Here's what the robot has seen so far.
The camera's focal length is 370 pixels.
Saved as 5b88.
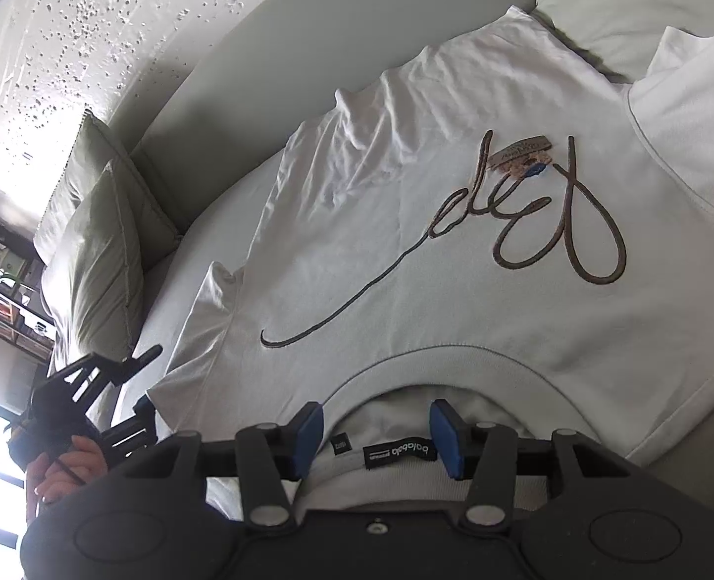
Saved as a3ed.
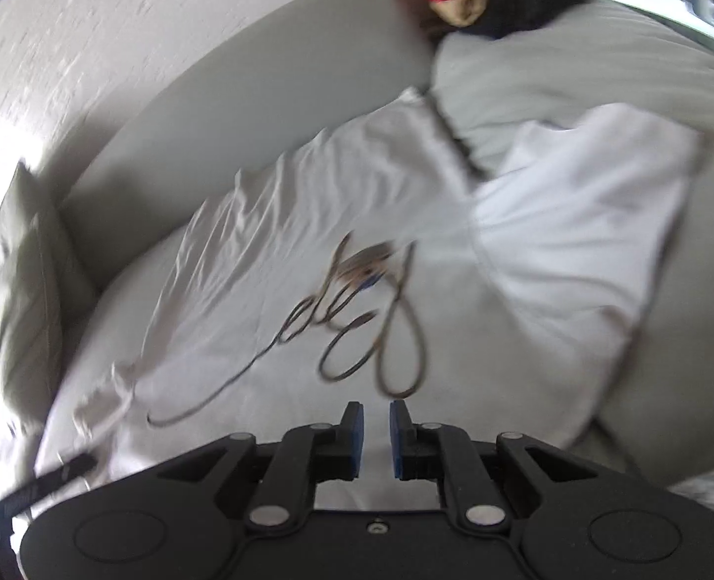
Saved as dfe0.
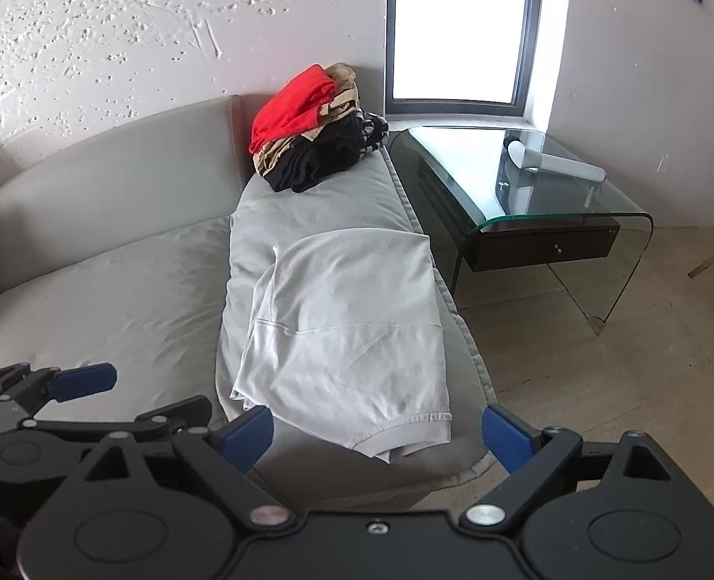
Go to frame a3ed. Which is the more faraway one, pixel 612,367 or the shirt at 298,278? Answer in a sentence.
Comparing how far pixel 612,367 and the shirt at 298,278 are from the camera, the farther is the shirt at 298,278.

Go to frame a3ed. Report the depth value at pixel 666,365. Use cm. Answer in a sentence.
Pixel 666,365 sits 11.9 cm from the camera.

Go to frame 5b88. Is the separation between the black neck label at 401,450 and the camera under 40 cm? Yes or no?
yes

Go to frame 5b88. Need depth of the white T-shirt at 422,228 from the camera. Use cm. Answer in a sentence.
The photo places the white T-shirt at 422,228 at a depth of 25.8 cm.

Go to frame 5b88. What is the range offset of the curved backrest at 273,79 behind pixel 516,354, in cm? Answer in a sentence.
The extra depth of the curved backrest at 273,79 over pixel 516,354 is 41.2 cm.

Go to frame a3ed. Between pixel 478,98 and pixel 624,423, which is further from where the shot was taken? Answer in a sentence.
Comparing pixel 624,423 with pixel 478,98, the object at greater depth is pixel 478,98.

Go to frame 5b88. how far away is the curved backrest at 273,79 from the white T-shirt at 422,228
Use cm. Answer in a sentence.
The white T-shirt at 422,228 and the curved backrest at 273,79 are 49.1 cm apart.

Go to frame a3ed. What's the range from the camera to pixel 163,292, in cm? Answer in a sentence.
The distance between the lens and pixel 163,292 is 47.7 cm.

